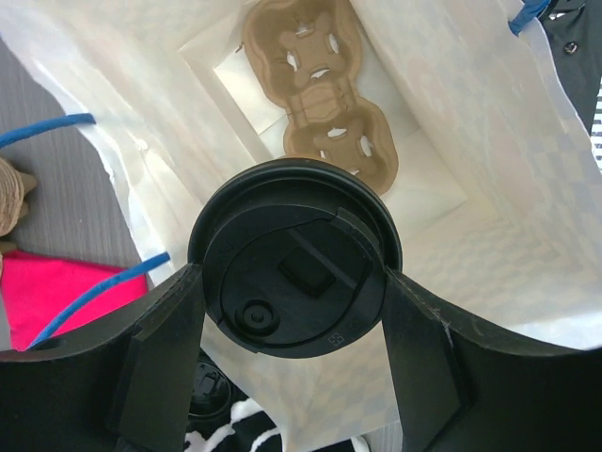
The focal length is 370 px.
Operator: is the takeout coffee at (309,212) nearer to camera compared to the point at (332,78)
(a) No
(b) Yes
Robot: b
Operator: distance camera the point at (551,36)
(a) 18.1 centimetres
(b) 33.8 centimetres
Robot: b
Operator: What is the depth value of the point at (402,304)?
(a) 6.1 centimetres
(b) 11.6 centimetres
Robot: b
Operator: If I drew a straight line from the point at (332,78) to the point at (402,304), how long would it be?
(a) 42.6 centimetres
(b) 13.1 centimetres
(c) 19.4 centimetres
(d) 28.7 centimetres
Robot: d
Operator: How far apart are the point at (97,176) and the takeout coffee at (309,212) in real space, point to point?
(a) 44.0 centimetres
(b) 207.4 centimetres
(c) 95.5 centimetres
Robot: a
